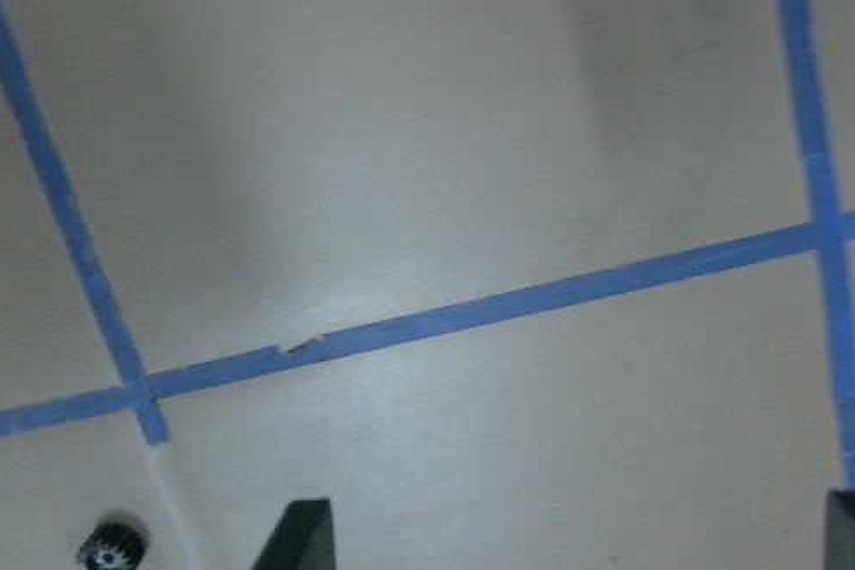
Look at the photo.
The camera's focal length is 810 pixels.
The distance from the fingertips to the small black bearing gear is 231 millimetres.
